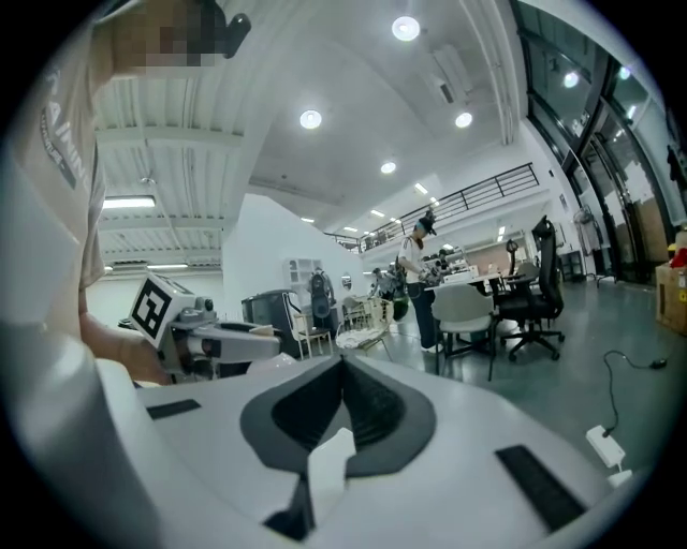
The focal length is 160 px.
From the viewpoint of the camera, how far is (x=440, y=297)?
108.2 cm

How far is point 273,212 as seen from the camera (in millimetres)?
3503

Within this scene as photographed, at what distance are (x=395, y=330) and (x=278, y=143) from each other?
5824mm

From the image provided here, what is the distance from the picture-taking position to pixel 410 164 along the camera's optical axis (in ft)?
17.044

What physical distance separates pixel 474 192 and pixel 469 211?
2.796 feet

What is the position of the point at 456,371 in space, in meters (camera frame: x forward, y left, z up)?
(1.130, -0.971, -0.847)

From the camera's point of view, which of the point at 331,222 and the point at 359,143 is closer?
the point at 359,143

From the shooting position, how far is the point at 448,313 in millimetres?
1076

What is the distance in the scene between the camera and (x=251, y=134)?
107.7 centimetres

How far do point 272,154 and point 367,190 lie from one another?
4002 millimetres

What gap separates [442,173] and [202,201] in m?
7.126

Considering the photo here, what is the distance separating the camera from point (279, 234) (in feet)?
11.472

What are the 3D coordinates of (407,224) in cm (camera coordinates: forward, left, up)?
(597.0, -241.6, 197.1)

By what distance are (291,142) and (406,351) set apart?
229.10 inches

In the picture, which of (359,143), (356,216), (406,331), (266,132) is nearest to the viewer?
(266,132)

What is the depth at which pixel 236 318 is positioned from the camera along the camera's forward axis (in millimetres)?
2164

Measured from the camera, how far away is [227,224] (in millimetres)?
2320

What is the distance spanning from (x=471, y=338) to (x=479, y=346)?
199mm

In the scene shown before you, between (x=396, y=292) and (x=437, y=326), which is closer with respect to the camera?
(x=437, y=326)

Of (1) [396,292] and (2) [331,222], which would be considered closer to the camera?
(1) [396,292]

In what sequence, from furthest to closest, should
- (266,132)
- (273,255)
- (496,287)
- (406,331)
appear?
(273,255) > (406,331) > (496,287) > (266,132)

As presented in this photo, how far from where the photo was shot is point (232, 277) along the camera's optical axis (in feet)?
7.446

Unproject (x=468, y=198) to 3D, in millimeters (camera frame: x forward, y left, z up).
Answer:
(4197, -3949, 2448)
